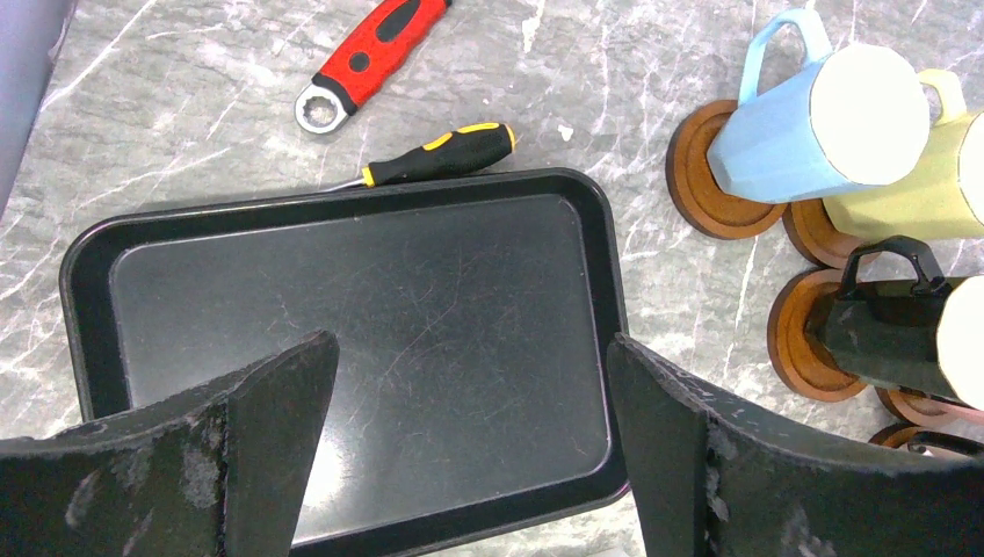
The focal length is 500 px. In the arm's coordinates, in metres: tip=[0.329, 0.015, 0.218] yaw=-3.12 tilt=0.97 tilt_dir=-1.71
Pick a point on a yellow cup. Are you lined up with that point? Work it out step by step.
Yellow cup: at (927, 208)
Going straight down, the gripper lands at: (414, 325)
Offset right in the image ~ 0.322 m
Offset up in the image ~ 0.082 m
Image right, in the arm's axes = (cos(yaw), sin(yaw)) = (cos(-3.12), sin(-3.12)) = (-1.000, -0.022)
Image up, in the arm's axes = (-sin(yaw), cos(yaw)) = (0.022, -1.000)
Move = offset right * image right + offset up * image up = 0.322 * (-1.000, -0.022) + 0.082 * (0.022, -1.000) = (-0.320, -0.089) m
New position = tip + move = (0.329, 0.015) + (-0.320, -0.089) = (0.009, -0.074) m
Distance to move = sqrt((-0.320)**2 + (-0.089)**2) = 0.332 m
Lined up (within 0.02 m)? 0.332 >= 0.02, so no
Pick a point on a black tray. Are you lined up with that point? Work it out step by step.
Black tray: at (453, 272)
Going straight down, the gripper lands at: (414, 325)
Offset right in the image ~ 0.026 m
Offset up in the image ~ 0.037 m
Image right, in the arm's axes = (cos(yaw), sin(yaw)) = (cos(-3.12), sin(-3.12)) = (-1.000, -0.022)
Image up, in the arm's axes = (-sin(yaw), cos(yaw)) = (0.022, -1.000)
Move = offset right * image right + offset up * image up = 0.026 * (-1.000, -0.022) + 0.037 * (0.022, -1.000) = (-0.025, -0.038) m
New position = tip + move = (0.329, 0.015) + (-0.025, -0.038) = (0.304, -0.023) m
Distance to move = sqrt((-0.025)**2 + (-0.038)**2) = 0.045 m
Lined up (within 0.02 m)? 0.045 >= 0.02, so no
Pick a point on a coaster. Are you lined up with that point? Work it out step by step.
Coaster: at (808, 370)
Going straight down, the gripper lands at: (414, 325)
Offset right in the image ~ 0.316 m
Offset up in the image ~ -0.034 m
Image right, in the arm's axes = (cos(yaw), sin(yaw)) = (cos(-3.12), sin(-3.12)) = (-1.000, -0.022)
Image up, in the arm's axes = (-sin(yaw), cos(yaw)) = (0.022, -1.000)
Move = offset right * image right + offset up * image up = 0.316 * (-1.000, -0.022) + (-0.034) * (0.022, -1.000) = (-0.317, 0.027) m
New position = tip + move = (0.329, 0.015) + (-0.317, 0.027) = (0.012, 0.042) m
Distance to move = sqrt((-0.317)**2 + 0.027**2) = 0.318 m
Lined up (within 0.02 m)? 0.318 >= 0.02, so no
